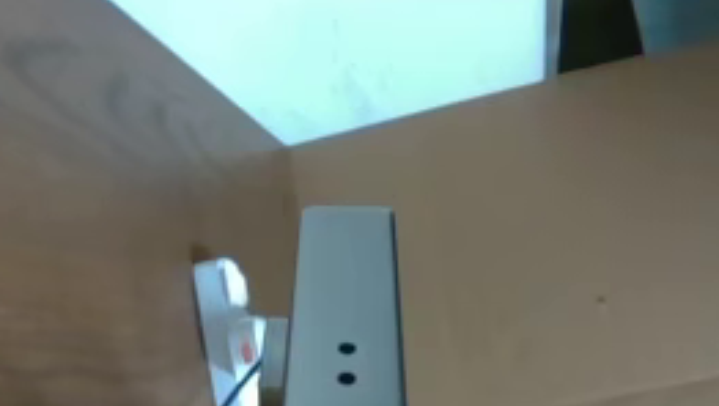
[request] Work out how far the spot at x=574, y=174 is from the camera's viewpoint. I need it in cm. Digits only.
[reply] 111.4
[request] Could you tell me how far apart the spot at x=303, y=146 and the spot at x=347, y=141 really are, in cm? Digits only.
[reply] 6.9
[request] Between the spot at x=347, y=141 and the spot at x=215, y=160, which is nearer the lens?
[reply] spot at x=215, y=160
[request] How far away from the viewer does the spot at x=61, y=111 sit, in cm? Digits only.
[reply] 60.6
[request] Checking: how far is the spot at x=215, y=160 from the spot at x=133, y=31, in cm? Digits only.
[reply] 18.6
